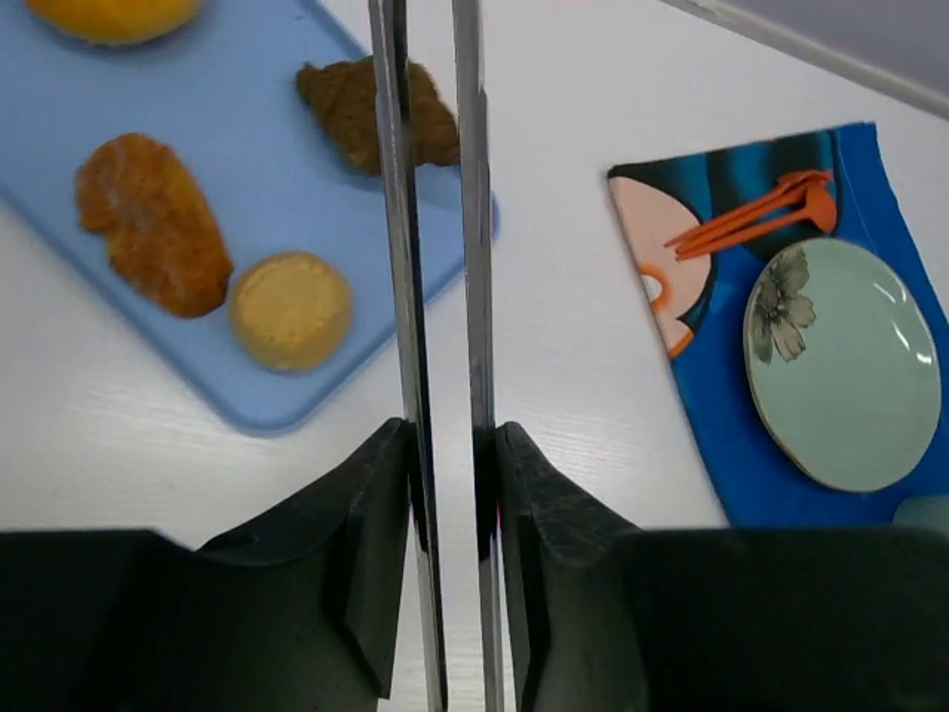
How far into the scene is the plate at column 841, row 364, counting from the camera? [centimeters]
The plate at column 841, row 364 sits about 46.0 cm away.
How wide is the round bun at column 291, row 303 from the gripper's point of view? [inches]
It's about 2.4 in across.
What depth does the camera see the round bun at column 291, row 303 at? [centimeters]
About 30.6 cm from the camera.
